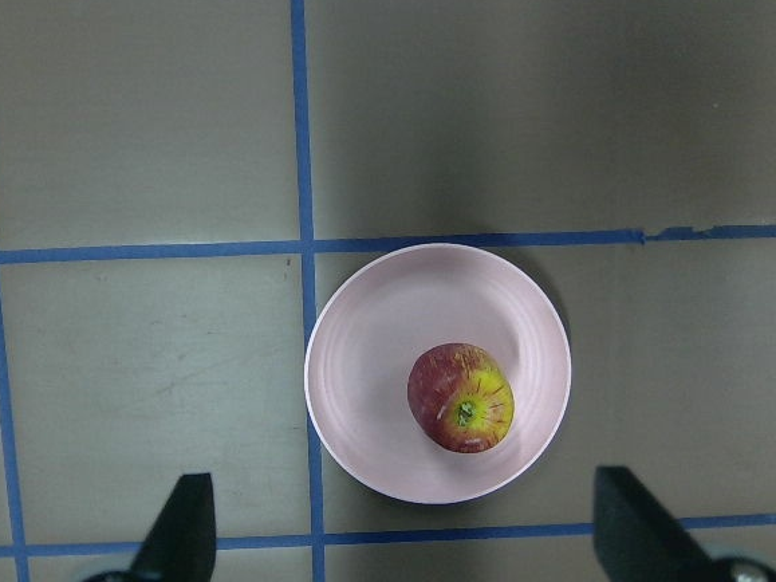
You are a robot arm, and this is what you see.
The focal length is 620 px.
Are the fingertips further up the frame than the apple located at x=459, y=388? No.
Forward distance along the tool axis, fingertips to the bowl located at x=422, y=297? Around 31.1cm to go.
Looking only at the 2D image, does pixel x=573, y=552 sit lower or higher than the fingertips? Pixel x=573, y=552 is lower in the 2D image.
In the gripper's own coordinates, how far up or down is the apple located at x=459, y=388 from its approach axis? Shift 5.3cm down.
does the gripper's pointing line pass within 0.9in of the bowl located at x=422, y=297 No
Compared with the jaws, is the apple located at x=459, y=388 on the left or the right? Right!
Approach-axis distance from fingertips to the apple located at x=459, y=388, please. 24.7cm or so.
